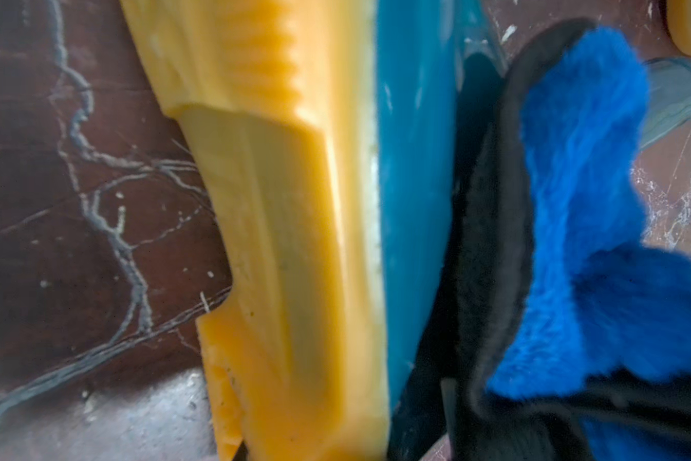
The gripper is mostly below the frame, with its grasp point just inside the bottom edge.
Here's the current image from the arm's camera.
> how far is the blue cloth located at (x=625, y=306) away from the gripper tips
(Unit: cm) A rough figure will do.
8cm.
